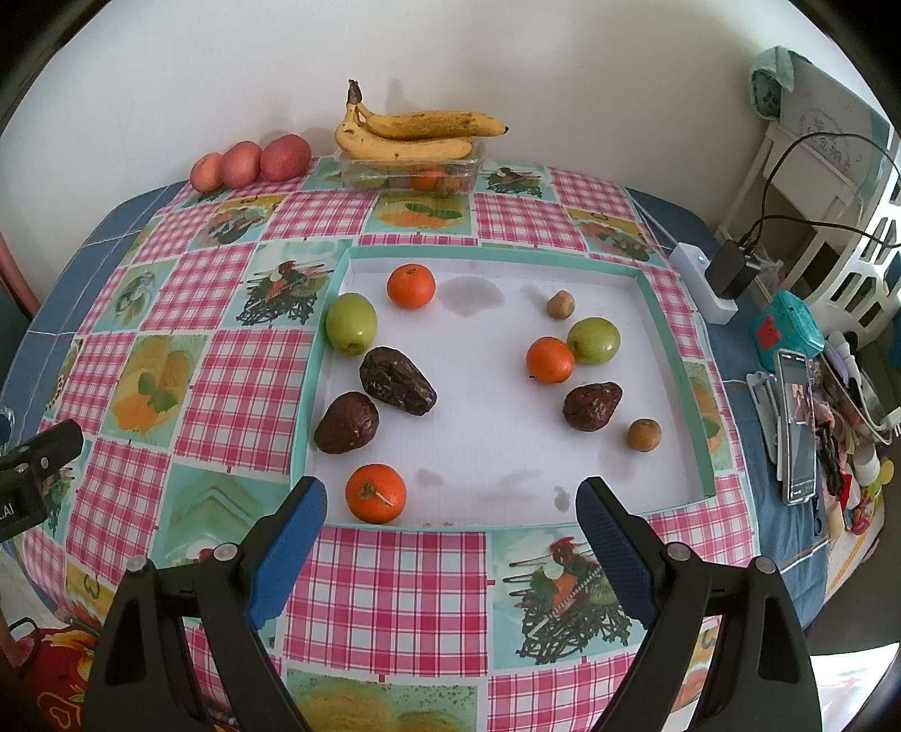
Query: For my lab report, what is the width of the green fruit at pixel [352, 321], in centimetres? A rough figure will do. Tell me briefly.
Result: In reality, the green fruit at pixel [352, 321] is 4 centimetres wide.
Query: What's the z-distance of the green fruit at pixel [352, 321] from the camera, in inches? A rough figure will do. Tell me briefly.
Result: In camera coordinates, the green fruit at pixel [352, 321] has a depth of 9 inches.
